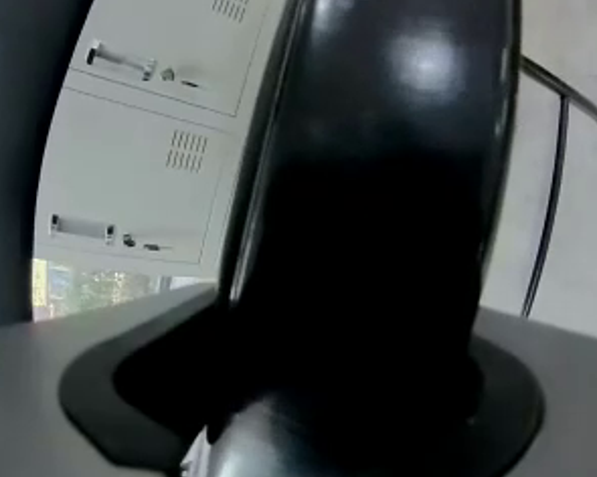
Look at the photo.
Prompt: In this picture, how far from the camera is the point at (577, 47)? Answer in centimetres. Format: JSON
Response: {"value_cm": 49.0}

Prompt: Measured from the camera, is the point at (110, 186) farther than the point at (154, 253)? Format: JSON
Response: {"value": false}

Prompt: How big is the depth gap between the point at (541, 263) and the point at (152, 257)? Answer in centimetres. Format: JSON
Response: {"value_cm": 36.2}

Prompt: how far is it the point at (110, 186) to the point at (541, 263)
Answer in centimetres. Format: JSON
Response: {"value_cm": 122.7}

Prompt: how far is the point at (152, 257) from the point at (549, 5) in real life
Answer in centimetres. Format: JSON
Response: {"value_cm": 107.5}

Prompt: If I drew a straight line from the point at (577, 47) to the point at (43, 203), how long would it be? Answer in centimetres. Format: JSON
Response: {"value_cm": 118.2}

